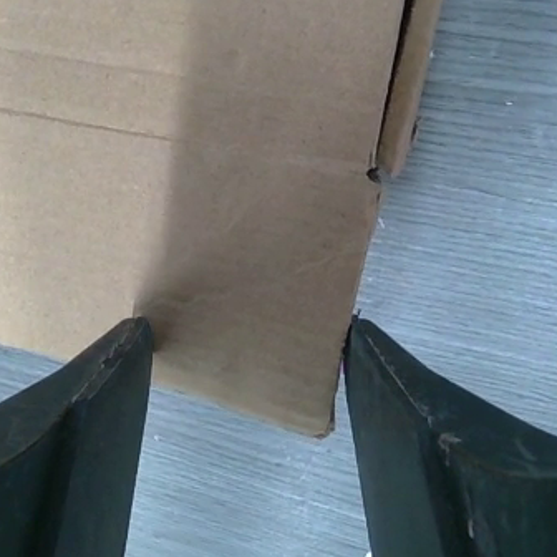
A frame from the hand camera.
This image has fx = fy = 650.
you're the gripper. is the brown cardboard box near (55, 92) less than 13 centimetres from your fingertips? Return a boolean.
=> True
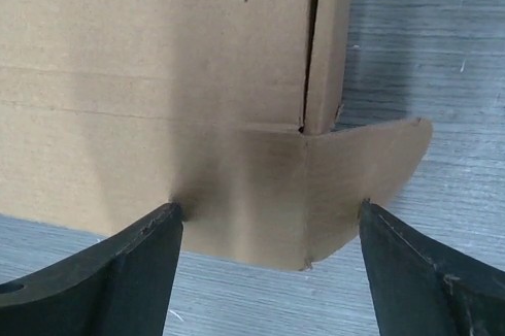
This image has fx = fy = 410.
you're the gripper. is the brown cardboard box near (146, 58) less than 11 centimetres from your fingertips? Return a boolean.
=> True
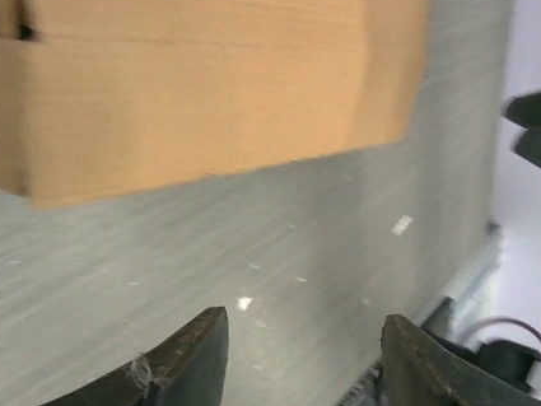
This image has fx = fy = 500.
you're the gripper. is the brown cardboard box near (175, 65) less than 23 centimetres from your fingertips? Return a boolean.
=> True
